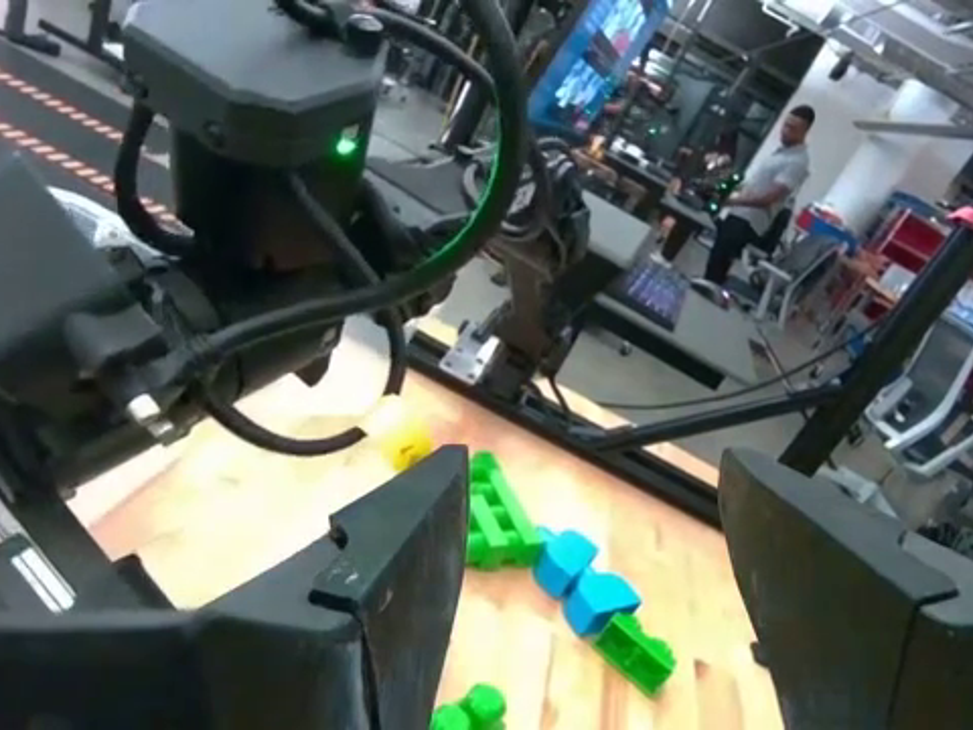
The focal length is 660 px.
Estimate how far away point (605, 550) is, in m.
0.697
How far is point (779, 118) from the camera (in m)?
5.519
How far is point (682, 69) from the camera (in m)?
5.339
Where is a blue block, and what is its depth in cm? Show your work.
Location: (570, 550)
Opposite edges: (539, 584), (579, 533)
Apparent size = sqrt((579 - 539)^2 + (584 - 533)^2) = 65 px
True size: about 6.3 cm
Distance = focal length * true size / apparent size = 660 * 6.3 / 65 = 64.0 cm
